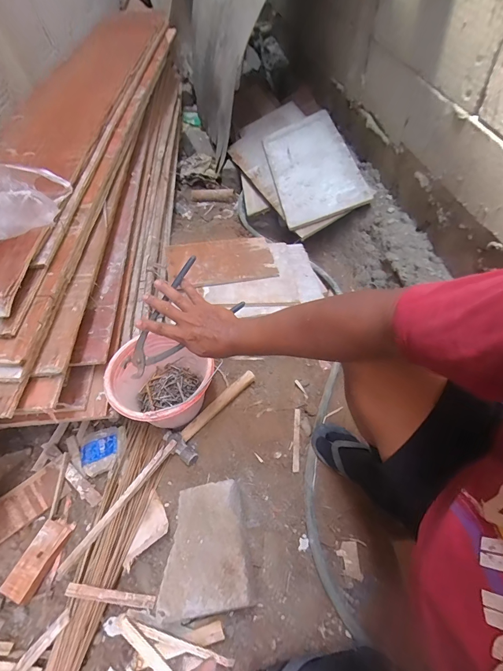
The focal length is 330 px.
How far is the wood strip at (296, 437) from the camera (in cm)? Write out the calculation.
Edges: (296, 408), (295, 473)
True size ≈ 16.8 cm
Size in the image = √((296 − 295)² + (473 − 408)²) = 65 px
Distance = focal length × true size ÷ size in the image = 330 × 16.8 ÷ 65 = 85.3 cm
